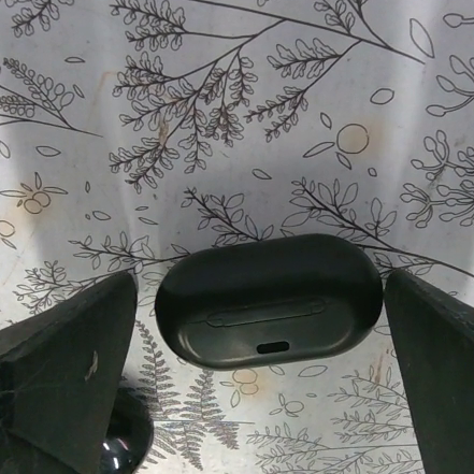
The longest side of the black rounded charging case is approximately 65 mm.
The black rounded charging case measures 36 mm across.
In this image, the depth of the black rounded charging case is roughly 130 mm.
